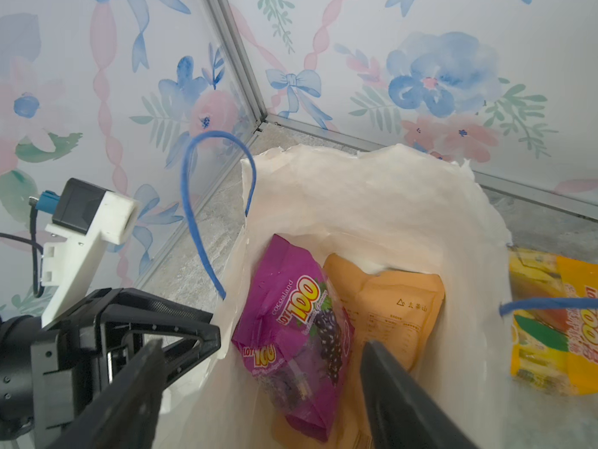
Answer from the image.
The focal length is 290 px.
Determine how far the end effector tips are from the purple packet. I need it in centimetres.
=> About 21.9 cm.
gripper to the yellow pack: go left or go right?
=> Right.
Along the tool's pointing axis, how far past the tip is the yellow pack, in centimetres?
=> About 14.7 cm.
